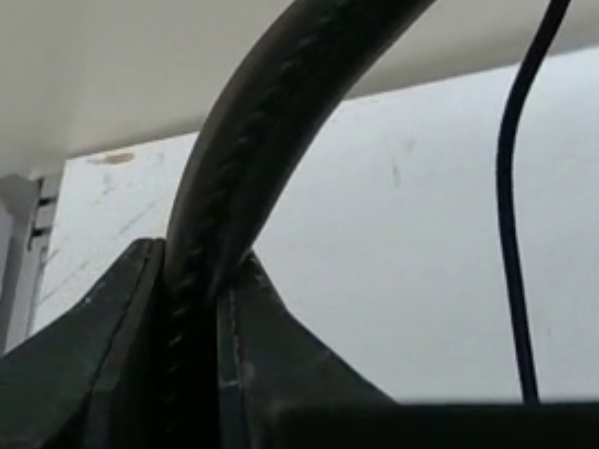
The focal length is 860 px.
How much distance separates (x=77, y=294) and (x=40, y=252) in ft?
0.285

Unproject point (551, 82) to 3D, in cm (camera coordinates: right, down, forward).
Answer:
(15.8, -9.0, 54.5)

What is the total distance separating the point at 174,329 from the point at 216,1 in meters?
0.452

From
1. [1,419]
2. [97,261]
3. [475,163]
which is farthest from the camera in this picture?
[97,261]

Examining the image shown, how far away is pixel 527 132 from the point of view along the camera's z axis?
539 mm

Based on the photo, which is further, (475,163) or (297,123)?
(475,163)

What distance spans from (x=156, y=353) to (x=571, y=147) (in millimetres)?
454

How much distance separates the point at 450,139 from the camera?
56.0cm

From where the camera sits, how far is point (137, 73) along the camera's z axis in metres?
0.606

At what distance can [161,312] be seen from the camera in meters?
0.113

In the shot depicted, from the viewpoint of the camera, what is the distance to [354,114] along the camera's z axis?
0.602 meters

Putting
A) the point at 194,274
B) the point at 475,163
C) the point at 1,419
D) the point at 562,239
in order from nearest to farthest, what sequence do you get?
1. the point at 1,419
2. the point at 194,274
3. the point at 562,239
4. the point at 475,163

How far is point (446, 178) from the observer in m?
0.551

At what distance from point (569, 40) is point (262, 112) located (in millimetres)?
482

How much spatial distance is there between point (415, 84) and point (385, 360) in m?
0.194

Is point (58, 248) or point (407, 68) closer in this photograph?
point (407, 68)

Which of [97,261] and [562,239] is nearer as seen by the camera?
[562,239]

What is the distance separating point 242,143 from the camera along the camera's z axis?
0.378 feet

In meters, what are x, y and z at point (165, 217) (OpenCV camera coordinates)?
(-0.100, -0.005, 0.638)

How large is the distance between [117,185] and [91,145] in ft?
0.162

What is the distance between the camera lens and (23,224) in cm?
77.8

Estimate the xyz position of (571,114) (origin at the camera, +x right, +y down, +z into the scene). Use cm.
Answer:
(16.5, -6.7, 53.0)

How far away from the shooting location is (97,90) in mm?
627
